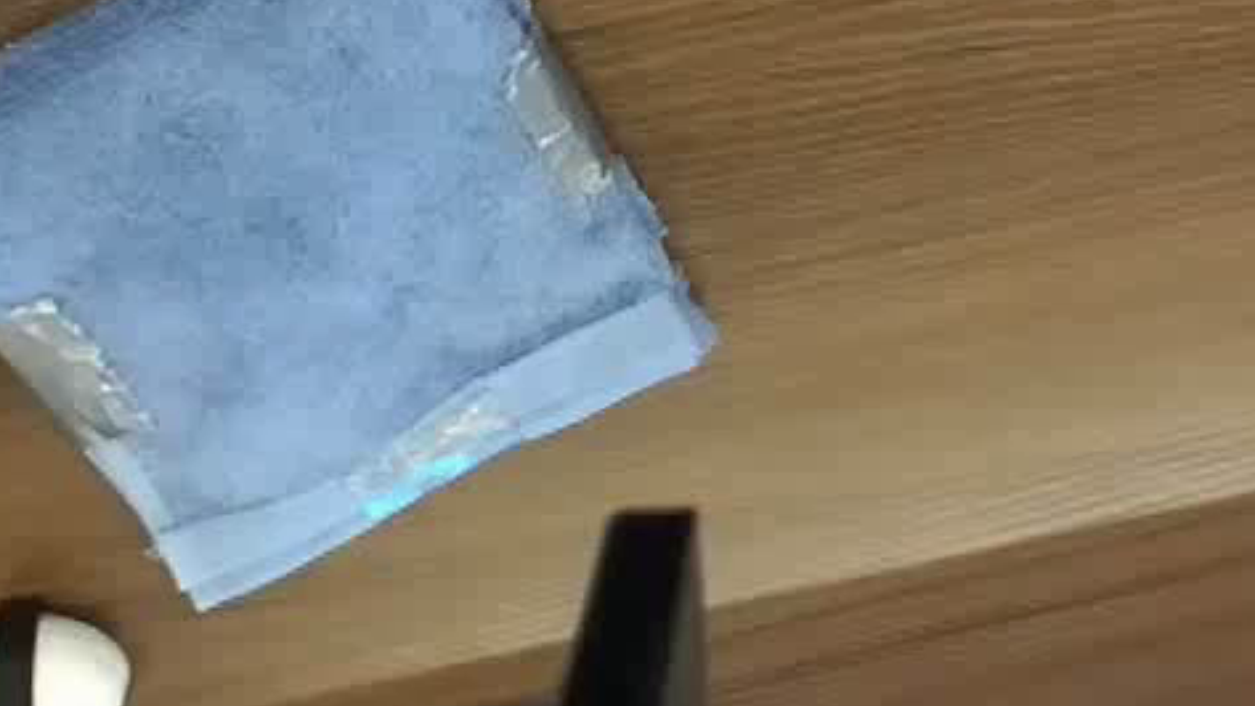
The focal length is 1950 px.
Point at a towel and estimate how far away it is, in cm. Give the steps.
Location: (271, 208)
Opposite edges: (22, 373), (577, 90)
Apparent span = sqrt((577 - 22)^2 + (373 - 90)^2) = 623 px
Physical span ≈ 15.9 cm
Distance = focal length * physical span / apparent span = 1950 * 15.9 / 623 = 49.8 cm
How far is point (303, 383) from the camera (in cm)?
50.9
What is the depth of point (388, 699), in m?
0.612
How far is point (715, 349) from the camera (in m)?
0.569
